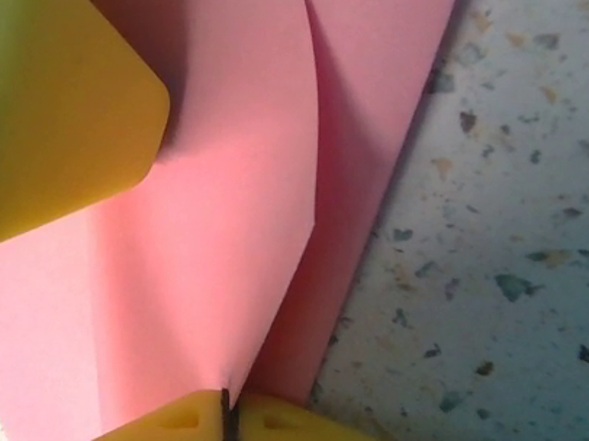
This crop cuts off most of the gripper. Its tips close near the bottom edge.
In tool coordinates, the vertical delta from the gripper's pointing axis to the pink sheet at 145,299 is 17 millimetres up.
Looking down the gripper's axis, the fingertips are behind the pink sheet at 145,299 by 10 millimetres.
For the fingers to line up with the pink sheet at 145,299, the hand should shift 15 millimetres left.
